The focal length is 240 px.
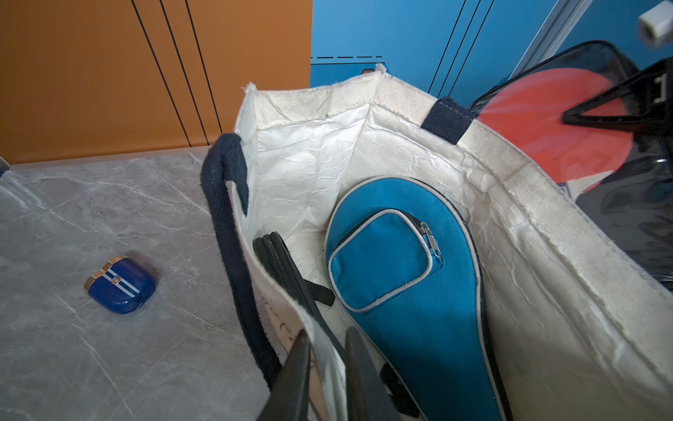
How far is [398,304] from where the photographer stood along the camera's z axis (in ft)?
0.842

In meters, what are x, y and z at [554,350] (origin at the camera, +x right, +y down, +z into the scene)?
(0.156, 0.093, 0.162)

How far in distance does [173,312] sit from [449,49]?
0.726m

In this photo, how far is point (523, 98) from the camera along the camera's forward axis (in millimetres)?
299

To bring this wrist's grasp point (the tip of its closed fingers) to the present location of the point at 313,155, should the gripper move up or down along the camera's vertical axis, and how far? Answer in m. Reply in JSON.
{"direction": "up", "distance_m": 0.099}

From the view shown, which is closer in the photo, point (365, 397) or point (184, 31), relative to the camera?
point (365, 397)

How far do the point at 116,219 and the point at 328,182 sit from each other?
365mm

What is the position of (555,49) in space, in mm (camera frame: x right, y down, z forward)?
(560, -365, 583)

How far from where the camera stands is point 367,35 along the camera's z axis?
0.479 m

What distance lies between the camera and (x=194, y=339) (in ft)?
0.975

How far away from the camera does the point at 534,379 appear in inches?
7.08

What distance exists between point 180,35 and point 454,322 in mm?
546

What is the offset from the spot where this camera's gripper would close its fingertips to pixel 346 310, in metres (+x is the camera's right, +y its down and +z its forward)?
(0.024, 0.082, 0.227)

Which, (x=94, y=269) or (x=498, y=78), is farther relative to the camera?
(x=498, y=78)

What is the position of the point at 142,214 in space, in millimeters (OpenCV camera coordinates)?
(-314, 12, 397)

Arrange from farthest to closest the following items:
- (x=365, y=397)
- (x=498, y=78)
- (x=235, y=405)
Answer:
(x=498, y=78), (x=235, y=405), (x=365, y=397)

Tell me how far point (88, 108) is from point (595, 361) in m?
0.708

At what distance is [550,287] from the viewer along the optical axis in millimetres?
162

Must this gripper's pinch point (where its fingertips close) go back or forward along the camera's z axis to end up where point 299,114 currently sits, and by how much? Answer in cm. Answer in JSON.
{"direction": "forward", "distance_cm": 10.2}

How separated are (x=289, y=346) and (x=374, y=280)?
0.194 metres

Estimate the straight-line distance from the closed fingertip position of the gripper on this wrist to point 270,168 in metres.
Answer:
0.165

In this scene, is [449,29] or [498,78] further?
[498,78]

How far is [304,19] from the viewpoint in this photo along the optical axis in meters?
0.426

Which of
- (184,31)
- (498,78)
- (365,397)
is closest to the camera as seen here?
(365,397)

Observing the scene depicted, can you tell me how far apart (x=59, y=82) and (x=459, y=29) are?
76.9 centimetres

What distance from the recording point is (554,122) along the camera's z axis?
11.14 inches

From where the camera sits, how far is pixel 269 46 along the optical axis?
0.441 metres
